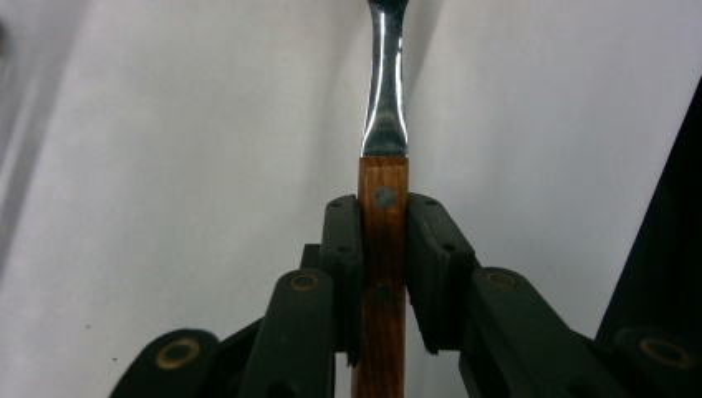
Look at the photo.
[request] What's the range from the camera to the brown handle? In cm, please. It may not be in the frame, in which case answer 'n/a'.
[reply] roughly 9.0 cm
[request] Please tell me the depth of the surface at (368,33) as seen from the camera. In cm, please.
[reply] roughly 12.5 cm
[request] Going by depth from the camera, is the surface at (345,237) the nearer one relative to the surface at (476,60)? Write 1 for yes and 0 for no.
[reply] 1
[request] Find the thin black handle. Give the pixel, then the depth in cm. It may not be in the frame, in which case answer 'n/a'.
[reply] n/a
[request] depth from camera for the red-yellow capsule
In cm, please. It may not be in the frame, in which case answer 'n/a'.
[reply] n/a
